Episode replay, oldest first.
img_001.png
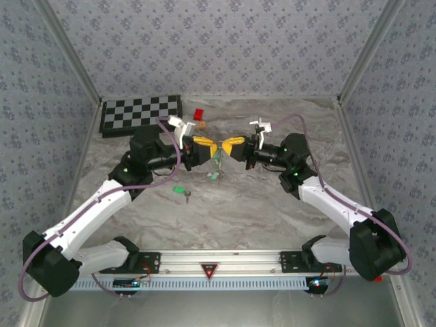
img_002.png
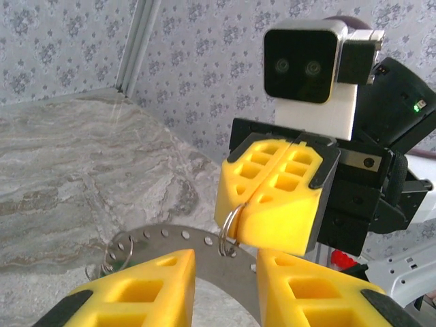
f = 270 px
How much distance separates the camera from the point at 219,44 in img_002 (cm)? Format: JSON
{"value_cm": 70.5}
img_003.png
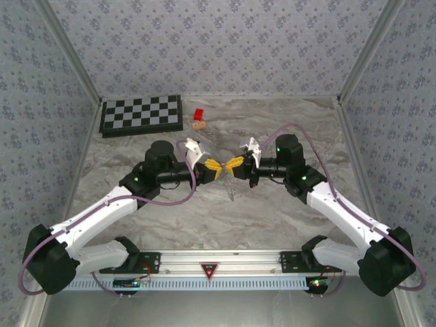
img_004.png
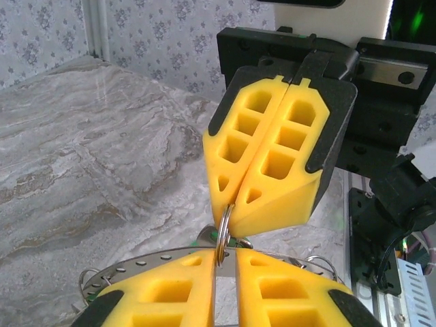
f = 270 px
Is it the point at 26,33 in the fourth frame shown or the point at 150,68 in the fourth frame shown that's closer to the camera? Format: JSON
{"value": "point at 26,33 in the fourth frame shown"}
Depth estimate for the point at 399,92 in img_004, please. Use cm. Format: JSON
{"value_cm": 12.1}
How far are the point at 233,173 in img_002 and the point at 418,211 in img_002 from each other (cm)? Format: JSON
{"value_cm": 23.8}
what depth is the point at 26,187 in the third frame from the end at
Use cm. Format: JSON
{"value_cm": 43.5}
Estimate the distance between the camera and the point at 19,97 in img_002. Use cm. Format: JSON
{"value_cm": 58.9}
